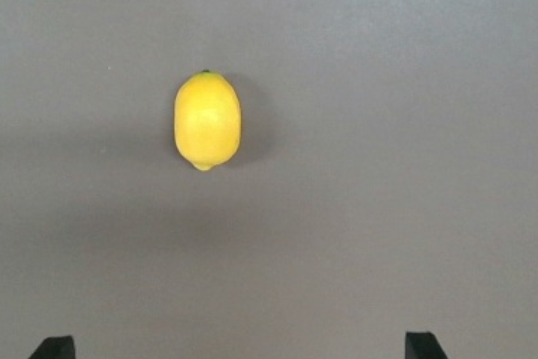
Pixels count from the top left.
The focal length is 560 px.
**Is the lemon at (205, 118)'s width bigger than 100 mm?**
No.

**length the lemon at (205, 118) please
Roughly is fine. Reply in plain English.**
It comes to about 91 mm.

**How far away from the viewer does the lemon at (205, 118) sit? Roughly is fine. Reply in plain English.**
About 489 mm from the camera.

